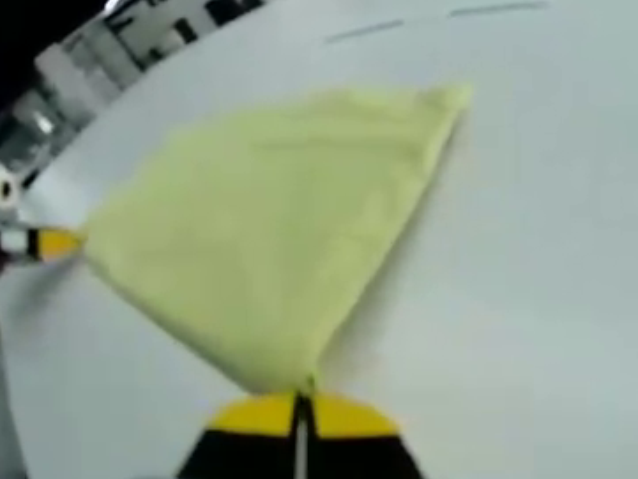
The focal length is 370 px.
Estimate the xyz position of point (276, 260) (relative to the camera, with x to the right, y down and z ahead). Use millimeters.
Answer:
(-21, 11, 183)

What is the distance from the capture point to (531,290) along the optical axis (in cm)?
12.6

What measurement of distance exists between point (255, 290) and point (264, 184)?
0.087 m

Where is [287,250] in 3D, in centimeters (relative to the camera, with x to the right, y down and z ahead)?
(-1.6, 0.5, 18.4)

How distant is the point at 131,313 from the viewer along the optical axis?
0.240m

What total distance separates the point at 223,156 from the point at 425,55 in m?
0.202

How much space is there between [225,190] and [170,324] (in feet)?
0.343

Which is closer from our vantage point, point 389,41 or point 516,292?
point 516,292

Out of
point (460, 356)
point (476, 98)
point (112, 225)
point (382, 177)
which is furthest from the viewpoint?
point (112, 225)

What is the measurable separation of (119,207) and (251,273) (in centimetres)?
26.8

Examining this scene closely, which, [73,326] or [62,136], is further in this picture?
[62,136]

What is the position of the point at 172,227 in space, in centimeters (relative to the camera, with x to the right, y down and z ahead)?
(-10.9, -0.9, 26.1)

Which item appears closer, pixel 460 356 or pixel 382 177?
pixel 460 356

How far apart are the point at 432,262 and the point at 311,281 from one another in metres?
0.054

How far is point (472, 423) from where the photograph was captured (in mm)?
106

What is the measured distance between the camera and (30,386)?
0.244 m

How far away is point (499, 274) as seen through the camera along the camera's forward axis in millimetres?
138

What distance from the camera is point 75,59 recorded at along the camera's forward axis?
4528 mm

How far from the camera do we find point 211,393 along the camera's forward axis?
164mm

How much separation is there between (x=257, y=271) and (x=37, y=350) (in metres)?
0.280

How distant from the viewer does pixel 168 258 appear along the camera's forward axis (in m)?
0.235

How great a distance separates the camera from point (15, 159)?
413.4cm

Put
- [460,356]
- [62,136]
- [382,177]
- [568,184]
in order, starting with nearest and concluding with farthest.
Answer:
[460,356] → [568,184] → [382,177] → [62,136]
